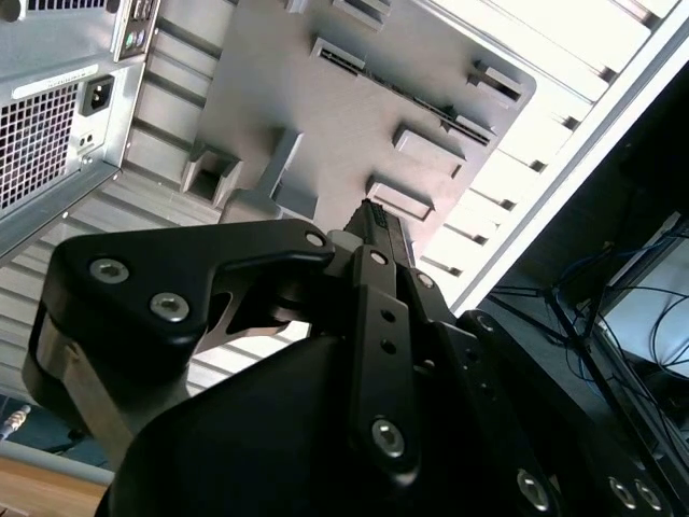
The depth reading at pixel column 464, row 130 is three hundred eight millimetres.
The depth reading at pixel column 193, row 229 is ninety-eight millimetres.
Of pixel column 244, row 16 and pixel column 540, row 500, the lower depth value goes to pixel column 540, row 500.
